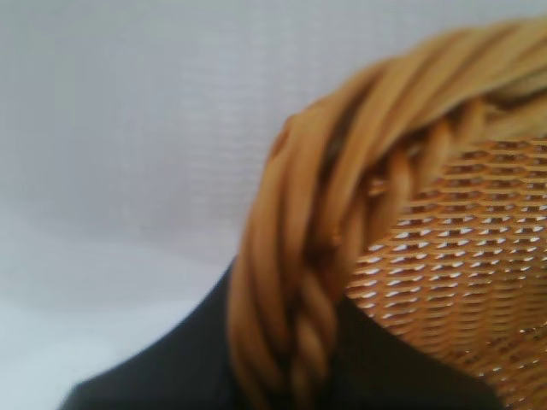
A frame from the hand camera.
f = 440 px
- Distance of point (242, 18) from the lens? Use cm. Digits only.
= 17.8
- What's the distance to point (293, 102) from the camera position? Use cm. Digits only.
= 19.7
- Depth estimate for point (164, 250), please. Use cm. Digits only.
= 20.6
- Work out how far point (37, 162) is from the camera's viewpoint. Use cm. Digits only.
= 17.4
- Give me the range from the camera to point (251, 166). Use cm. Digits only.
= 20.3
